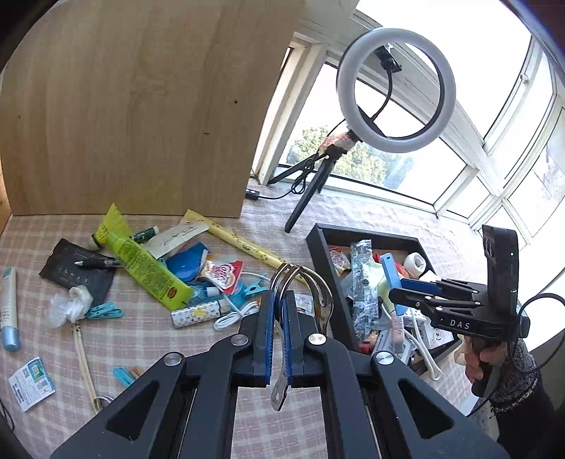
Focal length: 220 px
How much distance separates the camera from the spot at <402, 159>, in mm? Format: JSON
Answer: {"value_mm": 607}
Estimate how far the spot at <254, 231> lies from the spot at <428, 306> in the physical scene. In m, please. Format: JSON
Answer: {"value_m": 0.308}
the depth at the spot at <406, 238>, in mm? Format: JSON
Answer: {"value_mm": 502}
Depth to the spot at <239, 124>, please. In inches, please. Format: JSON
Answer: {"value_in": 11.4}
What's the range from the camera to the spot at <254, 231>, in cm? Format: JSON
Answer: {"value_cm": 39.7}
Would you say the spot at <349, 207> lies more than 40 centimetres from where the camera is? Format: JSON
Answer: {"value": true}
